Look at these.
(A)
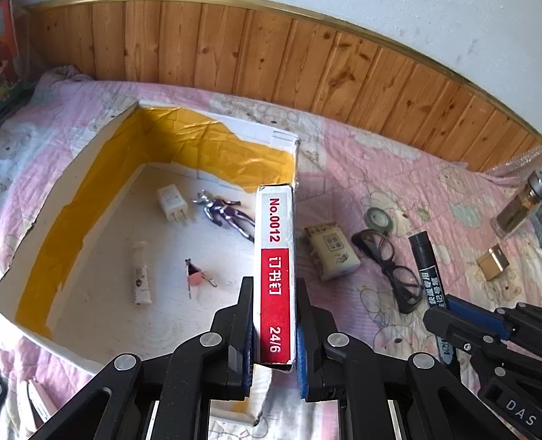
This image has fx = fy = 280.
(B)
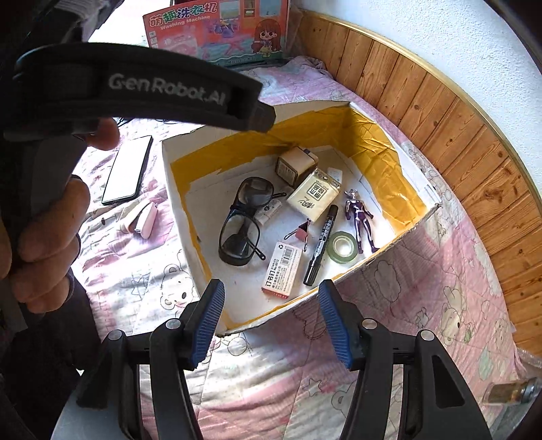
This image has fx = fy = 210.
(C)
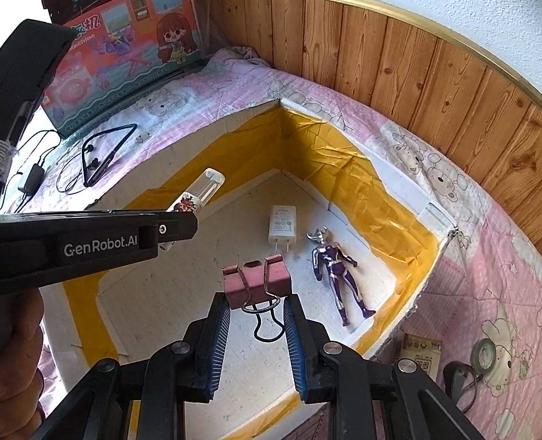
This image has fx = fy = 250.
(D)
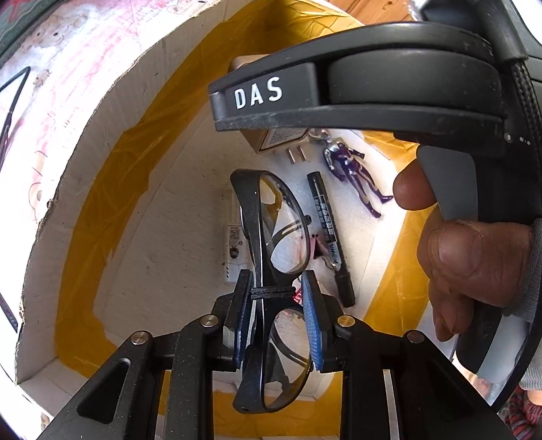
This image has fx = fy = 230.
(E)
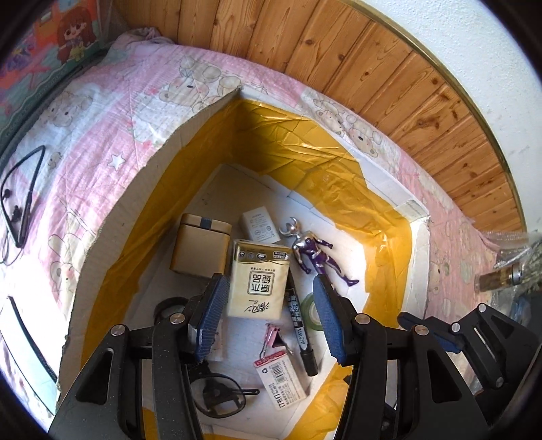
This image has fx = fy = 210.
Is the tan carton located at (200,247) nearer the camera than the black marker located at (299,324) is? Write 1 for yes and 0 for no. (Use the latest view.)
1
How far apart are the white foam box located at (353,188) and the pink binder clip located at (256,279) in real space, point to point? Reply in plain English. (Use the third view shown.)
About 17.7 centimeters apart.
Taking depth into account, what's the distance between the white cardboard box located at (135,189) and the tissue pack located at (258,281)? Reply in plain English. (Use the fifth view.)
Around 12.9 centimeters.
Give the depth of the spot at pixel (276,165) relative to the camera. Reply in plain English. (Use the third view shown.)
That's 33.4 centimeters.
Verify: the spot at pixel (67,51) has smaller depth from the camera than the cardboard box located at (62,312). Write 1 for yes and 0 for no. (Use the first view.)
0
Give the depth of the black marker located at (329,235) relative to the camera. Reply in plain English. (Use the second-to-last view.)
Somewhere near 20.9 centimeters.
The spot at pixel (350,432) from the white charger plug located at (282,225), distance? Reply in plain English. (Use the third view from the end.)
I'd say 24.2 centimeters.
